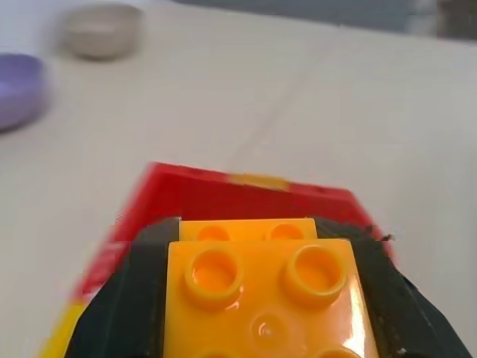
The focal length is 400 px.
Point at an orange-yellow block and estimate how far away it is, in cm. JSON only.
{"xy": [270, 349], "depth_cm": 5.9}
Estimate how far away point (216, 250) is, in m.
0.066
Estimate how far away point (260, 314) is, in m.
0.062
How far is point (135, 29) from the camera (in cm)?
62.9
